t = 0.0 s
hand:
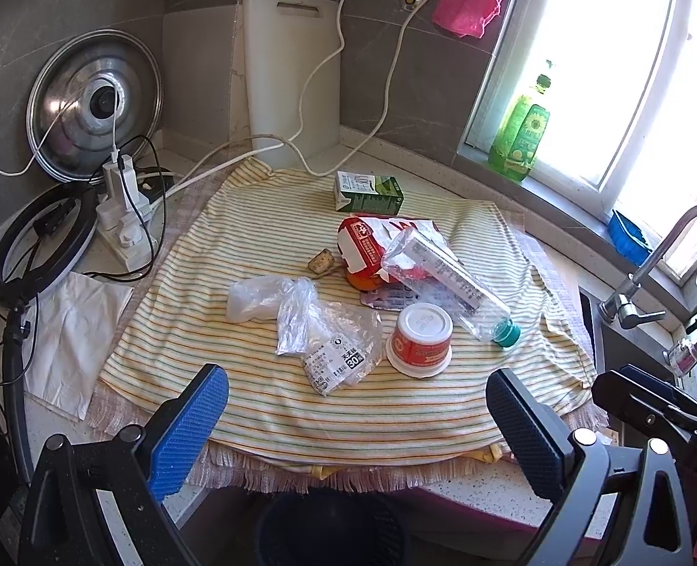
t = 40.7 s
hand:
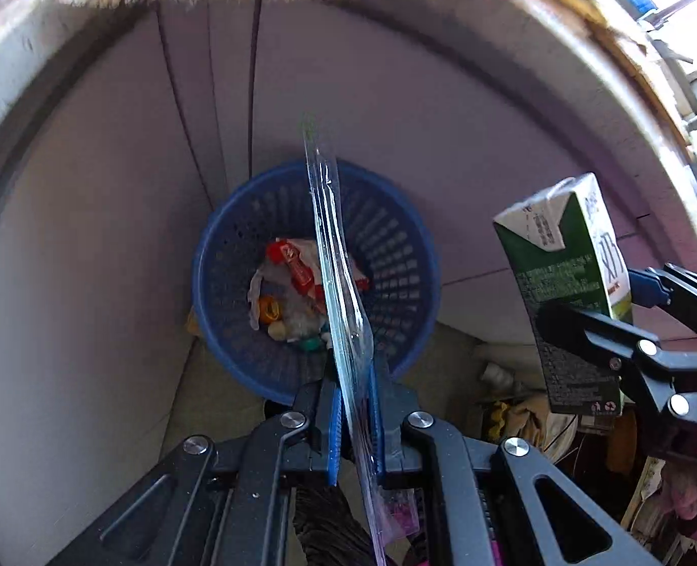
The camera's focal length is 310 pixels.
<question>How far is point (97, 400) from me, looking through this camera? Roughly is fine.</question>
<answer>approx. 23 centimeters</answer>
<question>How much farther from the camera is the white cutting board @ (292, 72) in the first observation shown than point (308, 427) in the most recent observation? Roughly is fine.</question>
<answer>39 centimeters</answer>
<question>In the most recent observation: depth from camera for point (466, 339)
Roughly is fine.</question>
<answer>approx. 94 centimeters</answer>
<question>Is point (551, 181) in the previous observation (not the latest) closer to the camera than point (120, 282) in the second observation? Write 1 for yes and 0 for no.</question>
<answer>0</answer>
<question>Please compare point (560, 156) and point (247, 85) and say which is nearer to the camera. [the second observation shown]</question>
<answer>point (560, 156)</answer>
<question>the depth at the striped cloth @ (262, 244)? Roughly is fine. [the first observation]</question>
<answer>approx. 41 centimeters</answer>
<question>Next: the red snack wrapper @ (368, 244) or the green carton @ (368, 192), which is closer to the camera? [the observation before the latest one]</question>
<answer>the red snack wrapper</answer>
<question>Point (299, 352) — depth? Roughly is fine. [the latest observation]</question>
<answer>approx. 47 centimeters</answer>
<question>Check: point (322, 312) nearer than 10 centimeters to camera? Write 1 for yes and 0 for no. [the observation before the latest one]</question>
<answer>0</answer>
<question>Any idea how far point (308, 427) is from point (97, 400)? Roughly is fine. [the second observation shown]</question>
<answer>approx. 30 centimeters</answer>
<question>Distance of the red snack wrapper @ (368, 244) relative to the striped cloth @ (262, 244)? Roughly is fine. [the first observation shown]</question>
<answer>approx. 15 centimeters</answer>
